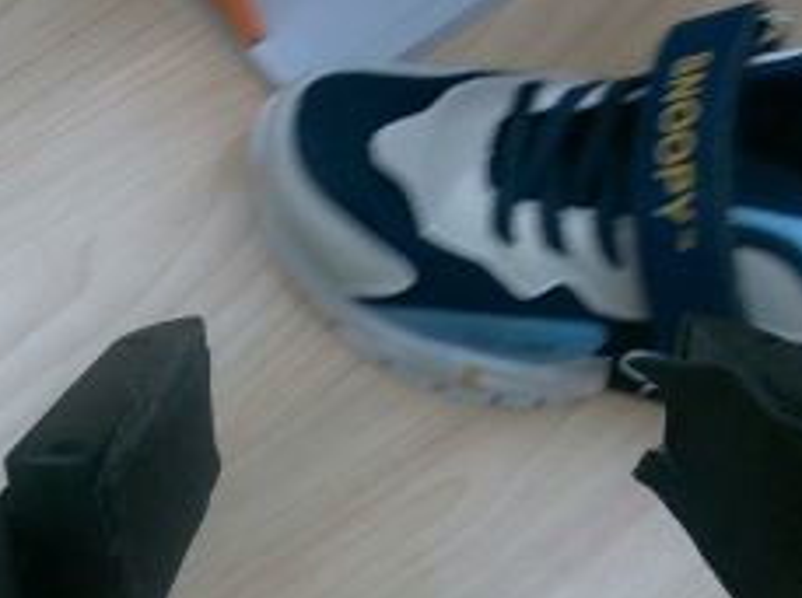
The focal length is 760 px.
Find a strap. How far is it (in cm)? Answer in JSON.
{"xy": [684, 155], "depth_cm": 16.5}
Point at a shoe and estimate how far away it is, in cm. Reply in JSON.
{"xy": [513, 215], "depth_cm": 19.4}
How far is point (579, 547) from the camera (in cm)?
23.7
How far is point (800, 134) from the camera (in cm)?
18.4
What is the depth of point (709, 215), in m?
0.161
